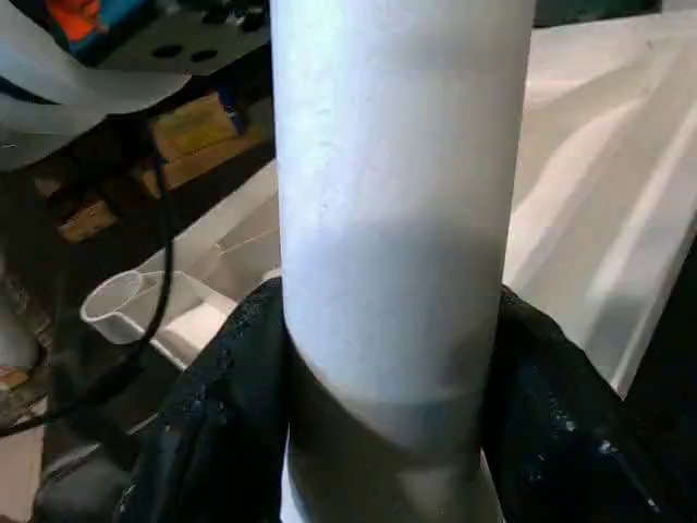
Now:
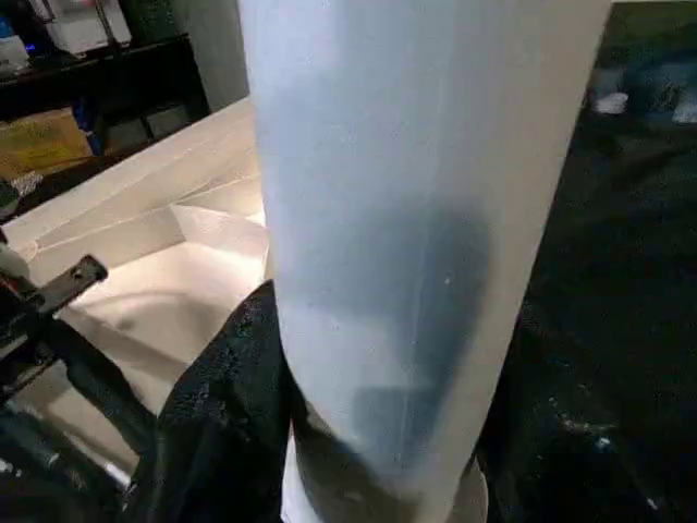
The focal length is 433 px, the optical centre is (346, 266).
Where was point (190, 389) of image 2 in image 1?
on the gripper
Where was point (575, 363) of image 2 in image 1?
on the gripper
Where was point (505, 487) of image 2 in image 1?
on the gripper
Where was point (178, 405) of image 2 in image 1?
on the gripper
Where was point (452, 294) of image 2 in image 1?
moved
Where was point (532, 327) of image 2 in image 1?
on the gripper
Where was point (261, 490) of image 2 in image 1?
on the gripper
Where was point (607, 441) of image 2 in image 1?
on the gripper
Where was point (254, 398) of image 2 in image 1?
on the gripper
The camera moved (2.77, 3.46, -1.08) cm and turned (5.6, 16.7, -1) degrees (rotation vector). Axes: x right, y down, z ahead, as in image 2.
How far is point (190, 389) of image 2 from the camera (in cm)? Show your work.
Match in image 1: it moves with the camera, so can't triangulate
Depth by eye ≈ 6.1 cm
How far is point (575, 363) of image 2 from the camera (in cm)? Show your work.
Match in image 1: it moves with the camera, so can't triangulate
Depth by eye ≈ 6.6 cm
